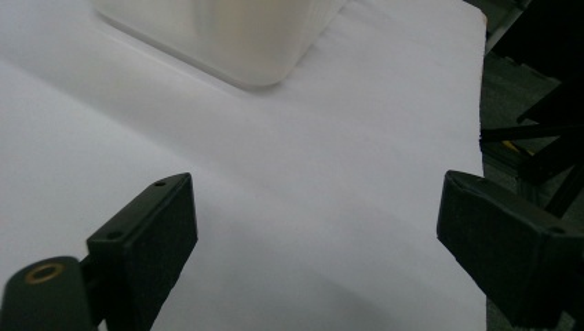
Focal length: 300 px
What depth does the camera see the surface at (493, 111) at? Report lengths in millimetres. about 1528 mm
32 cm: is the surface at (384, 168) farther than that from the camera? no
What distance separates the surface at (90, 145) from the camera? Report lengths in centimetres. about 13.4 cm
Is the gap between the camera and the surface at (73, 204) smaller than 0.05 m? no
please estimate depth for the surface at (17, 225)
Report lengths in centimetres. about 10.9 cm
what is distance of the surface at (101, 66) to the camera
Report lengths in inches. about 6.4 in
